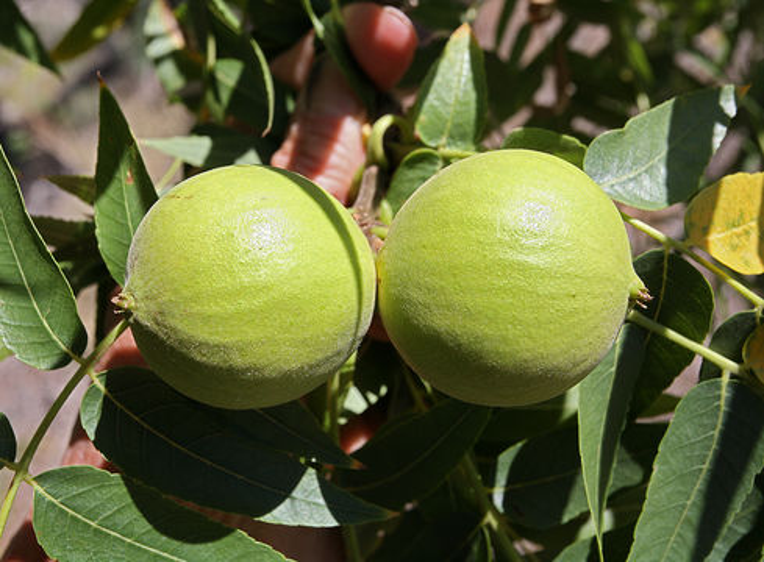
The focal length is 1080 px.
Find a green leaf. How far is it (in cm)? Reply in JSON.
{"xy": [208, 456], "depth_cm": 19.6}
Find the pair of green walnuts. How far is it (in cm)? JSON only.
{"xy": [435, 281], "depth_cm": 18.5}
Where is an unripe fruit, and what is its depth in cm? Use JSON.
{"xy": [505, 278], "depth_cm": 18.0}
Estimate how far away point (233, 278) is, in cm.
18.0
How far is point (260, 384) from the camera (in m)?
0.184
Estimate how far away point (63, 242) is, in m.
0.255
